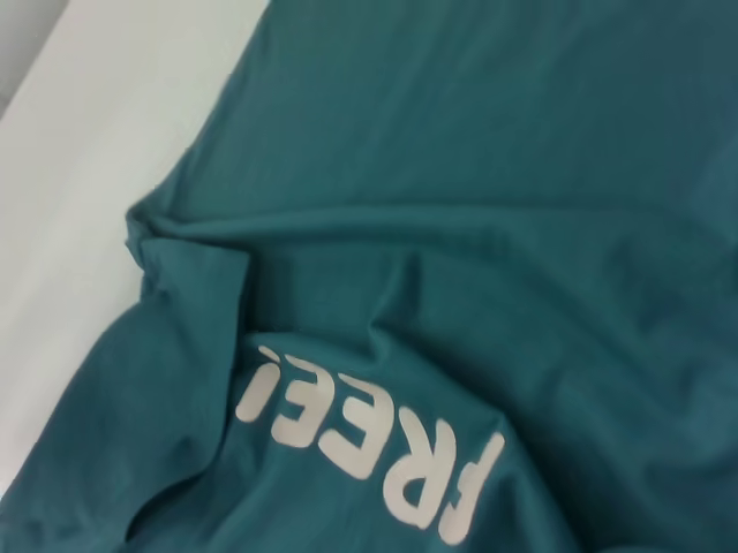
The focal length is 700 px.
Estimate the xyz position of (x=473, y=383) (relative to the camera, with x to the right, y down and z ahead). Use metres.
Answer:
(0.044, 0.047, 0.316)

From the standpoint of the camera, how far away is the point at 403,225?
0.347m

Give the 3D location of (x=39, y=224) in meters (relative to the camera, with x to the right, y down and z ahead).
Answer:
(-0.291, -0.049, 0.610)

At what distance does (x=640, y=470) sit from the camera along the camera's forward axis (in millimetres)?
262

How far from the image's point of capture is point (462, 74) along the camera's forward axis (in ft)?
1.292

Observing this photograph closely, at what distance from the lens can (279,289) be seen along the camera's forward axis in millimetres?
406

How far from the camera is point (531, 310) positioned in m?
0.314

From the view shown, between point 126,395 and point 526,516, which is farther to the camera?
point 126,395

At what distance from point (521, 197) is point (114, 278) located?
0.320 m

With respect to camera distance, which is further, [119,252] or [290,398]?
[119,252]

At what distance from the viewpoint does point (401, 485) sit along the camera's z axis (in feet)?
1.044

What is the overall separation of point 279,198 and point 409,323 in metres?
0.141

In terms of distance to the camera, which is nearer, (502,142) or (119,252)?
(502,142)

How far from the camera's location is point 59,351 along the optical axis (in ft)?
1.707

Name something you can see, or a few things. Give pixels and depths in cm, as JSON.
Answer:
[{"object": "shirt", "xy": [461, 173], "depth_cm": 36.8}]

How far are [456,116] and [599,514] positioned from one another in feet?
0.716

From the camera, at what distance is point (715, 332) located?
26.4cm

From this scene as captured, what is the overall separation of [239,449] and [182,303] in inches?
3.95
